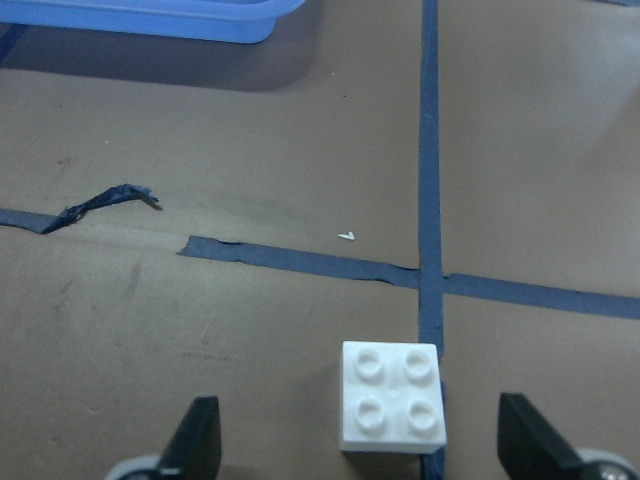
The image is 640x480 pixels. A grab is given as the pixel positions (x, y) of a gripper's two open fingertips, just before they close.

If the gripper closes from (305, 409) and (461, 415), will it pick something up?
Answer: Yes

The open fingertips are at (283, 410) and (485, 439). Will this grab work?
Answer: Yes

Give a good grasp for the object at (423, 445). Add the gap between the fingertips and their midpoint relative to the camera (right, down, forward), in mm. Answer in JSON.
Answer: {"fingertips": [[307, 400], [459, 404]], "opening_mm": 53, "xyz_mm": [21, 56, 161]}

